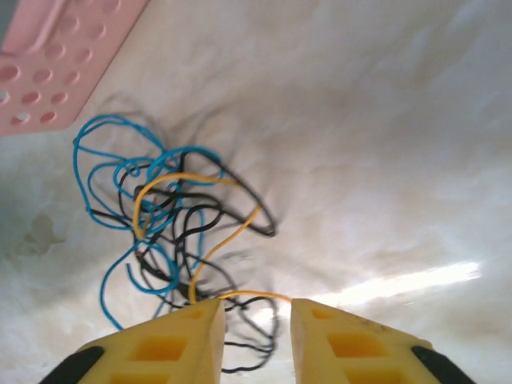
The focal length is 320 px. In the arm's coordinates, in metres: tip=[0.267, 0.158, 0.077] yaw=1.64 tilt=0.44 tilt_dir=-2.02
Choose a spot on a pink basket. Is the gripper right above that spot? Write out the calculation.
Pink basket: at (61, 44)
Where the gripper would land: (311, 234)
Error right in the picture: about -0.106 m
Error up in the picture: about 0.090 m
Picture right, in the arm's axes = (cos(yaw), sin(yaw)) = (cos(1.64), sin(1.64)) = (-0.069, 0.998)
Picture up, in the arm's axes = (-sin(yaw), cos(yaw)) = (-0.998, -0.069)
Move = error right * picture right + error up * picture up = -0.106 * (-0.069, 0.998) + 0.090 * (-0.998, -0.069) = (-0.083, -0.112) m
New position = tip + move = (0.267, 0.158) + (-0.083, -0.112) = (0.184, 0.046) m
Length of the move = sqrt((-0.083)^2 + (-0.112)^2) = 0.139 m
Lined up (within 0.02 m)? 0.139 >= 0.02, so no
